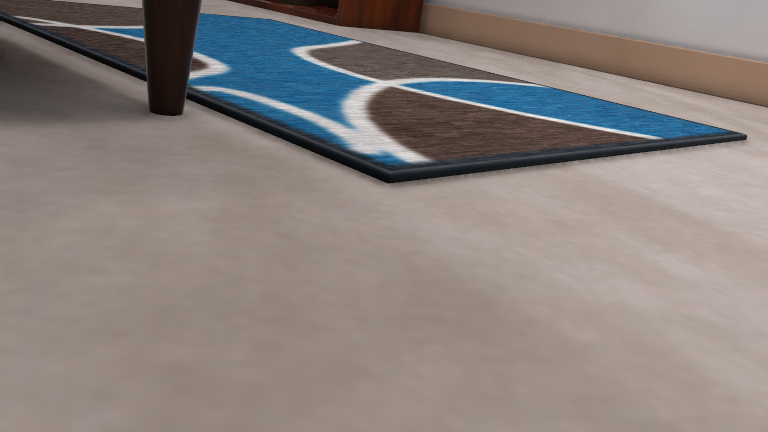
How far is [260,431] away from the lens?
0.705 ft

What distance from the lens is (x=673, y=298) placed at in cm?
36.8

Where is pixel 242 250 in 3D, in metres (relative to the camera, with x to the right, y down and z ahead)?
(-0.068, 0.017, 0.346)

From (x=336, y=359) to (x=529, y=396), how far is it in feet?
0.23

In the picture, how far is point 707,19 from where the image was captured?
1520mm

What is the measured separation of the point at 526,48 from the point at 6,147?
155.3cm

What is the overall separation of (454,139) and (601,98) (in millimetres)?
628

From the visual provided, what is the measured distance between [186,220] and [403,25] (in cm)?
174.4

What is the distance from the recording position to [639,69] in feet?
5.33

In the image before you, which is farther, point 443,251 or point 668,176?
point 668,176

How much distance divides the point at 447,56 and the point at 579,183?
965 mm

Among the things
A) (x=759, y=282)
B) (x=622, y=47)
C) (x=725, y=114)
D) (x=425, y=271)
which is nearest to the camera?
(x=425, y=271)

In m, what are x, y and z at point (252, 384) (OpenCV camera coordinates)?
(-0.043, 0.056, 0.238)

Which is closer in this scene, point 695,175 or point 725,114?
point 695,175

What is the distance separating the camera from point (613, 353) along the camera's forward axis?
0.30 m

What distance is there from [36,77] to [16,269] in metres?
0.44

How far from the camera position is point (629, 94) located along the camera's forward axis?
130.0 centimetres

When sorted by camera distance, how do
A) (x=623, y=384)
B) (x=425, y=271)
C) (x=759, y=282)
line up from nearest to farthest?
(x=623, y=384) < (x=425, y=271) < (x=759, y=282)

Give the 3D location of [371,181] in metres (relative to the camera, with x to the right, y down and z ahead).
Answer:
(-0.009, -0.024, 0.496)

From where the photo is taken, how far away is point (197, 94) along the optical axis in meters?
0.66

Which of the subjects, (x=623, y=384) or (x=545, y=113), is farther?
(x=545, y=113)

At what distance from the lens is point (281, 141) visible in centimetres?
56.9

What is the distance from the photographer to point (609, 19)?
1676mm
